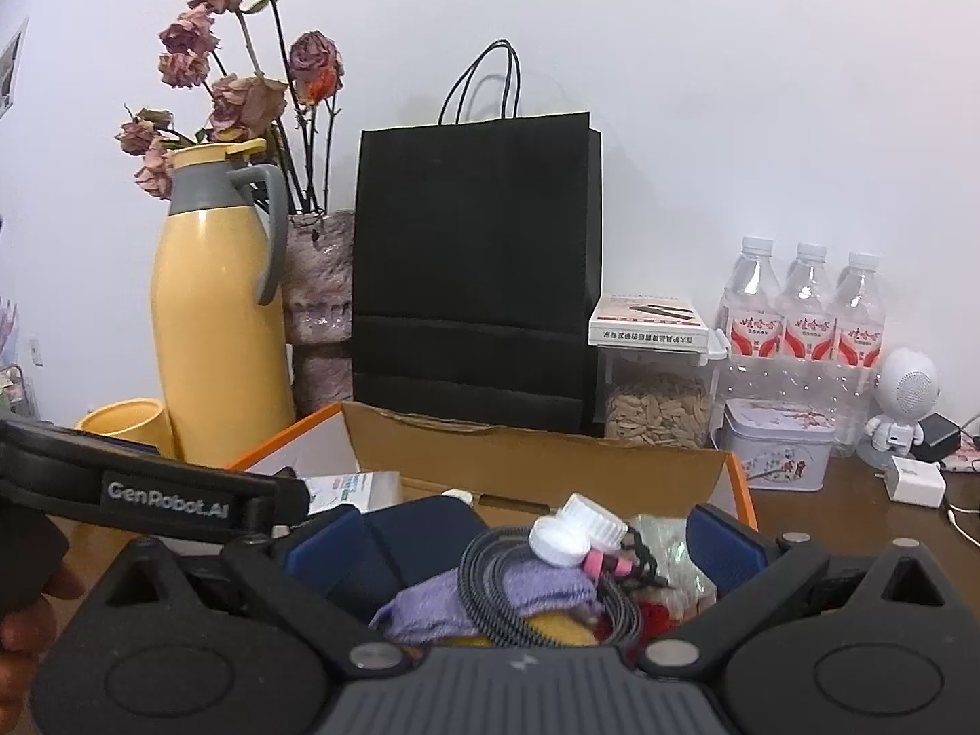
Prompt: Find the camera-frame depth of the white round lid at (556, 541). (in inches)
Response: That's 9.2 in.

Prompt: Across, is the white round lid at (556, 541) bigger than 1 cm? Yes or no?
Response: Yes

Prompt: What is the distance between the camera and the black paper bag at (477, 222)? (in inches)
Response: I'd estimate 17.9 in.

